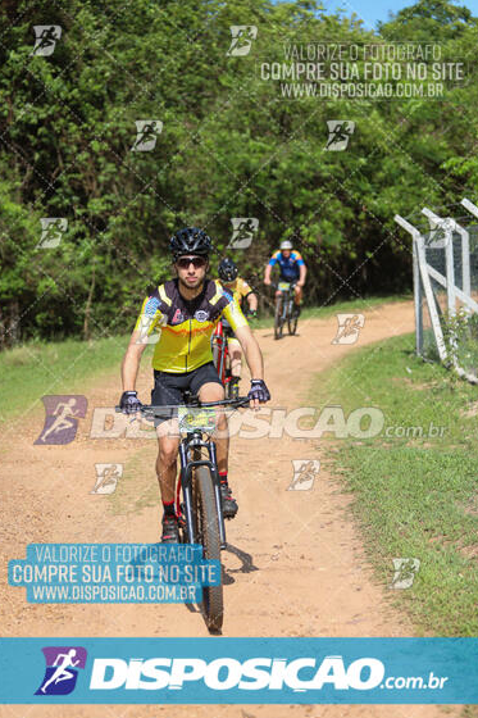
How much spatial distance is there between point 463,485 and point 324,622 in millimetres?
2889

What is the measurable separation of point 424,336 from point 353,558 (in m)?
9.80

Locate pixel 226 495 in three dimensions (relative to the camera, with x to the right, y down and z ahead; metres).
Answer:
(-0.09, 0.97, 6.05)

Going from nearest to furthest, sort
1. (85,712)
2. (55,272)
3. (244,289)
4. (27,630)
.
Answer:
(85,712), (27,630), (244,289), (55,272)

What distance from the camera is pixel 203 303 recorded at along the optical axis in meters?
5.85

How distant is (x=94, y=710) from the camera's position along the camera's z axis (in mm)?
4353

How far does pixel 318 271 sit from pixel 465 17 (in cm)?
2799

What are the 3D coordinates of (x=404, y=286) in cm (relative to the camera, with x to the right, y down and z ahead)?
(613, -268, 3133)

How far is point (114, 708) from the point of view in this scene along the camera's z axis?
14.3 ft

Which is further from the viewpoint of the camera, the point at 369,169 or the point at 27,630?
the point at 369,169

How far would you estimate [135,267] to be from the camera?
1059 inches

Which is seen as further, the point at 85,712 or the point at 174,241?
the point at 174,241

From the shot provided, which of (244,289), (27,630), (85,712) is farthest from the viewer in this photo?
(244,289)

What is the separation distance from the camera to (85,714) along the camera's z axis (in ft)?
14.2

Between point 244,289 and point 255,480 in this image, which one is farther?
point 244,289

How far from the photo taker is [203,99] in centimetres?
2929

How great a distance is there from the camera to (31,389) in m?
16.3

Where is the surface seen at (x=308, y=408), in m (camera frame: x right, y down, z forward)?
(1.00, 0.72, 12.29)

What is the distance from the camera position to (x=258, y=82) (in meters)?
27.7

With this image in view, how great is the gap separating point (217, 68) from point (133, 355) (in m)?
27.5

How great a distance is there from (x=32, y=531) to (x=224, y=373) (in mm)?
4246

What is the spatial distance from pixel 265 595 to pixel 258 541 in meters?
1.19

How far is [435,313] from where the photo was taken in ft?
45.6
